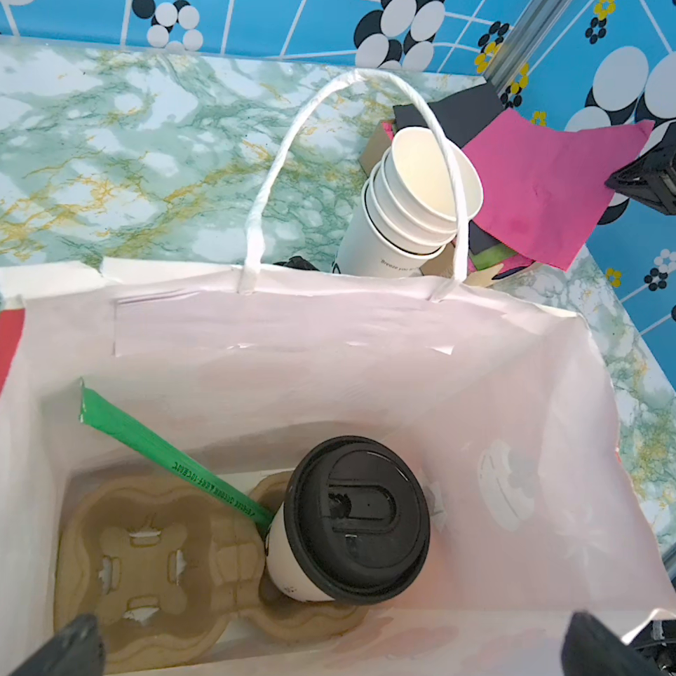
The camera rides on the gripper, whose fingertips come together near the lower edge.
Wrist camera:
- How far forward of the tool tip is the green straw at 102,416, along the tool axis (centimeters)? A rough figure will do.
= 10
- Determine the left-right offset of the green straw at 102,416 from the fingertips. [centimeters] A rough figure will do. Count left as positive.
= +9
